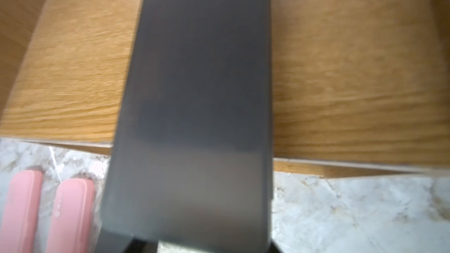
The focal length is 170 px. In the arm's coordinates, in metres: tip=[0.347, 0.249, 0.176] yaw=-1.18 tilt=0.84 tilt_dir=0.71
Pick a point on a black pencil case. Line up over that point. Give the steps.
Black pencil case: pixel (194, 96)
Where the gripper would land: (203, 229)
Gap right in the picture: about 0.009 m (as if seen from straight overhead; perspective puts the point's pixel left of the landing spot)
Gap up in the picture: about 0.055 m
Picture right, in the arm's axes = (cos(yaw), sin(yaw)) = (cos(-1.18), sin(-1.18)) = (0.381, -0.925)
Picture up, in the arm's axes = (-sin(yaw), cos(yaw)) = (0.925, 0.381)
Move = gap right * picture right + gap up * picture up = 0.009 * (0.381, -0.925) + 0.055 * (0.925, 0.381) = (0.054, 0.013) m
Target = tip + move = (0.347, 0.249) + (0.054, 0.013) = (0.401, 0.262) m
Distance to move = sqrt(0.054^2 + 0.013^2) = 0.056 m
Lined up before the move (within 0.02 m)? 0.056 >= 0.02, so no
